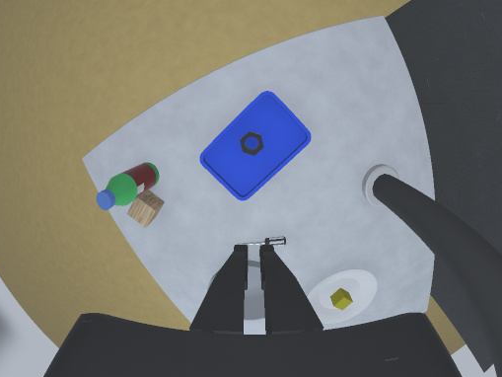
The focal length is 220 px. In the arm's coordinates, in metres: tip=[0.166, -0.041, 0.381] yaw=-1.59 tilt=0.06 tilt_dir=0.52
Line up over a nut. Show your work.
Nut: at (251, 150)
Where the gripper would land: (255, 162)
Offset right in the picture: about -0.006 m
Offset up in the picture: about 0.025 m
Picture right, in the arm's axes = (cos(yaw), sin(yaw)) = (cos(-1.59), sin(-1.59)) = (-0.019, -1.000)
Picture up, in the arm's axes = (-sin(yaw), cos(yaw)) = (1.000, -0.019)
Move = offset right * picture right + offset up * picture up = -0.006 * (-0.019, -1.000) + 0.025 * (1.000, -0.019) = (0.025, 0.006) m
Target = tip + move = (0.166, -0.041) + (0.025, 0.006) = (0.191, -0.035) m
Distance to move = sqrt(0.025^2 + 0.006^2) = 0.026 m
Lined up before moving (within 0.02 m)? 0.026 >= 0.02, so no
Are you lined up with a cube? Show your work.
Cube: at (145, 208)
Where the gripper would land: (255, 162)
Offset right in the picture: about -0.213 m
Offset up in the picture: about -0.083 m
Picture right, in the arm's axes = (cos(yaw), sin(yaw)) = (cos(-1.59), sin(-1.59)) = (-0.019, -1.000)
Picture up, in the arm's axes = (-sin(yaw), cos(yaw)) = (1.000, -0.019)
Move = offset right * picture right + offset up * picture up = -0.213 * (-0.019, -1.000) + (-0.083) * (1.000, -0.019) = (-0.079, 0.215) m
Target = tip + move = (0.166, -0.041) + (-0.079, 0.215) = (0.087, 0.174) m
Distance to move = sqrt((-0.079)^2 + 0.215^2) = 0.229 m
Lined up (within 0.02 m)? 0.229 >= 0.02, so no
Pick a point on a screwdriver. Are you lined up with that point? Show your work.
Screwdriver: at (269, 241)
Where the gripper would land: (255, 162)
Offset right in the picture: about 0.034 m
Offset up in the picture: about -0.162 m
Picture right, in the arm's axes = (cos(yaw), sin(yaw)) = (cos(-1.59), sin(-1.59)) = (-0.019, -1.000)
Picture up, in the arm's axes = (-sin(yaw), cos(yaw)) = (1.000, -0.019)
Move = offset right * picture right + offset up * picture up = 0.034 * (-0.019, -1.000) + (-0.162) * (1.000, -0.019) = (-0.163, -0.031) m
Target = tip + move = (0.166, -0.041) + (-0.163, -0.031) = (0.003, -0.072) m
Distance to move = sqrt((-0.163)^2 + (-0.031)^2) = 0.166 m
Lined up (within 0.02 m)? 0.166 >= 0.02, so no
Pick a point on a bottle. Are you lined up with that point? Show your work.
Bottle: at (128, 186)
Where the gripper would land: (255, 162)
Offset right in the picture: about -0.202 m
Offset up in the picture: about -0.016 m
Picture right, in the arm's axes = (cos(yaw), sin(yaw)) = (cos(-1.59), sin(-1.59)) = (-0.019, -1.000)
Picture up, in the arm's axes = (-sin(yaw), cos(yaw)) = (1.000, -0.019)
Move = offset right * picture right + offset up * picture up = -0.202 * (-0.019, -1.000) + (-0.016) * (1.000, -0.019) = (-0.012, 0.202) m
Target = tip + move = (0.166, -0.041) + (-0.012, 0.202) = (0.154, 0.161) m
Distance to move = sqrt((-0.012)^2 + 0.202^2) = 0.202 m
Lined up (within 0.02 m)? 0.202 >= 0.02, so no
